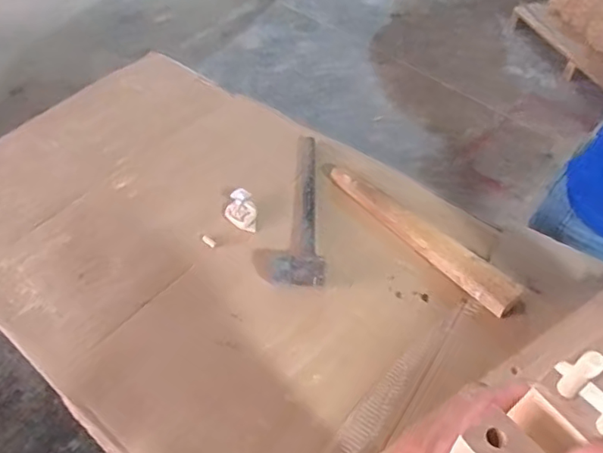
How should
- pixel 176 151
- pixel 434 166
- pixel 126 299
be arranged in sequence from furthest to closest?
1. pixel 434 166
2. pixel 176 151
3. pixel 126 299

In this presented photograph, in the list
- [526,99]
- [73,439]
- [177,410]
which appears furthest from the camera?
[526,99]

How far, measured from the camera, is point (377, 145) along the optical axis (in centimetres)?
211.7

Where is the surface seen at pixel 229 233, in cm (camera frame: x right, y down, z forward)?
(-11.8, 1.2, 90.2)

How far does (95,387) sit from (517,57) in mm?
2242

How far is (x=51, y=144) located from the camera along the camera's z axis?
106.0 cm

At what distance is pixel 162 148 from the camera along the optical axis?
1.038 metres

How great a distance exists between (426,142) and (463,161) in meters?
0.167

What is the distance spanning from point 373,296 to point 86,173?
0.572 metres

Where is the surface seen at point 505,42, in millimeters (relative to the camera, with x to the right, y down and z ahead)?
(906, -819, 2447)

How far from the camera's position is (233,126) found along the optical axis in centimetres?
108.3

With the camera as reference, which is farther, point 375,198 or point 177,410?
point 375,198

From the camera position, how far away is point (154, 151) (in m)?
1.033

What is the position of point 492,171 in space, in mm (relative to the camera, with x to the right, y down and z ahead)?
(702, -202, 2022)

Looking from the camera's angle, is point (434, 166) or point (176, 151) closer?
point (176, 151)

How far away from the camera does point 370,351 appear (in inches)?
29.80

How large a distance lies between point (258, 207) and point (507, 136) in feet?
4.981

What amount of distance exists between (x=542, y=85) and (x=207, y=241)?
192.4cm

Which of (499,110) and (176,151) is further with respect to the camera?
(499,110)

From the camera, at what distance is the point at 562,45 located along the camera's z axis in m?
2.409

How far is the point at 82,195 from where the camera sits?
97.8cm

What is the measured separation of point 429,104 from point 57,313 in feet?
5.956

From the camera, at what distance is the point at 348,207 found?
89.9cm
